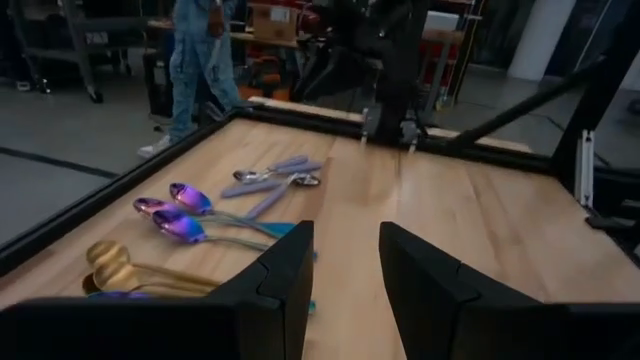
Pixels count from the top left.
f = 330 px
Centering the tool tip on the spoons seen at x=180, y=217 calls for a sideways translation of 0.18 m left.
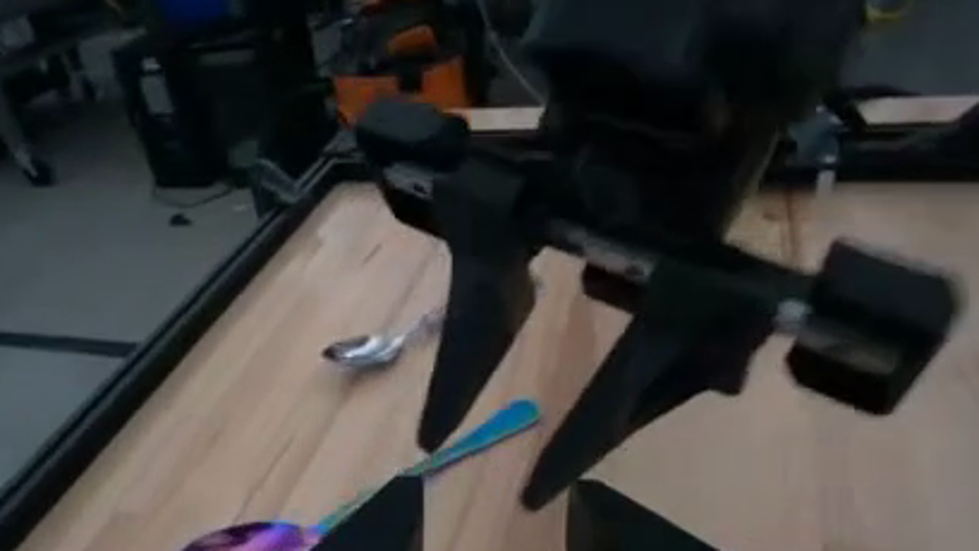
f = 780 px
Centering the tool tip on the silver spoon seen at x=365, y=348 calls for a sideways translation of 0.06 m left.
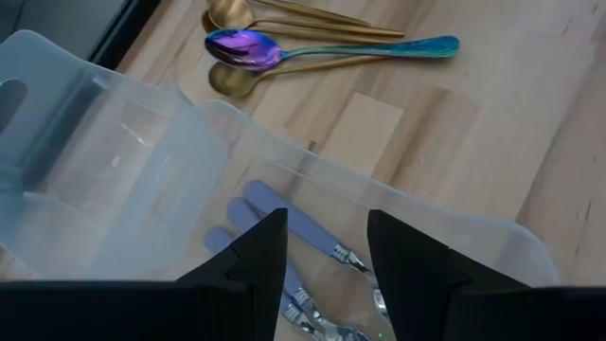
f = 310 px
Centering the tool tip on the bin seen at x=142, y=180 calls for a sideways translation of 0.16 m left.
